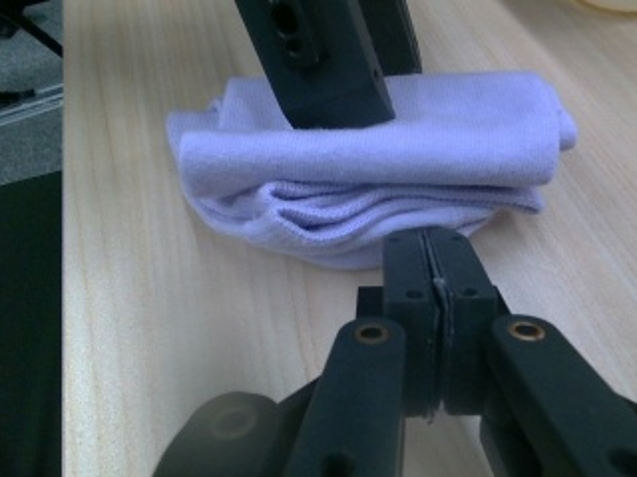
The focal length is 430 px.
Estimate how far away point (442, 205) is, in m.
0.10
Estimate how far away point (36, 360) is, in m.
0.20
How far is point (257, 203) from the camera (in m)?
0.10
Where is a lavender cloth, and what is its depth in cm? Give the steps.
Position in the image: (305, 191)
Endpoints: (181, 177), (553, 166)
Span in pixels = √((553 - 181)² + (177 - 166)²) = 372 px
True span ≈ 8.3 cm
Distance = focal length · true span / span in pixels = 430 · 8.3 / 372 = 9.6 cm
